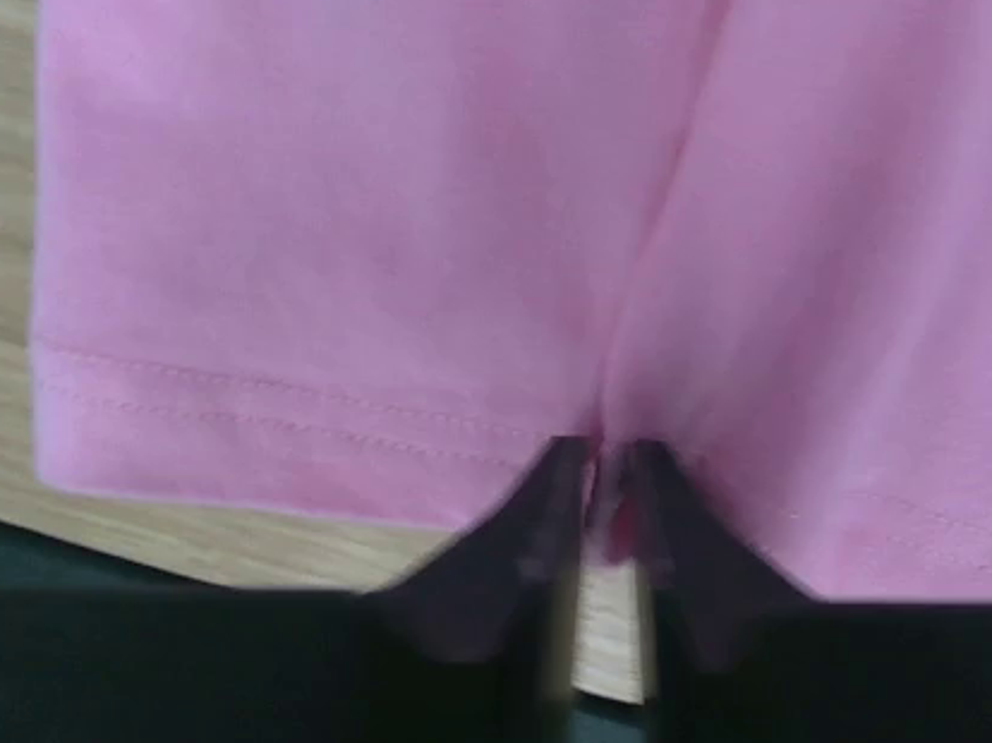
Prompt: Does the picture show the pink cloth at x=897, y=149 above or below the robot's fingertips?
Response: above

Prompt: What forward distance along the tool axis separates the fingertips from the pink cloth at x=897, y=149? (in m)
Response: 0.024 m

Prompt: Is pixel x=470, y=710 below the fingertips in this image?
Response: yes

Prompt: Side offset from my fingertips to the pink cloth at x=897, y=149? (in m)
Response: right by 0.041 m

